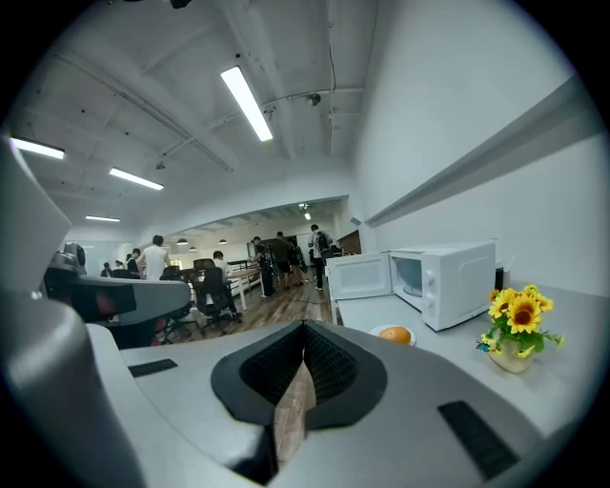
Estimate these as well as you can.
How far back from point (385, 312) is point (310, 123) along the optical axis? Tell me briefly.
It's 153.3 centimeters farther away.
Where in the image can you see a bun? Not visible? Then just say 'not visible'.
(396, 335)
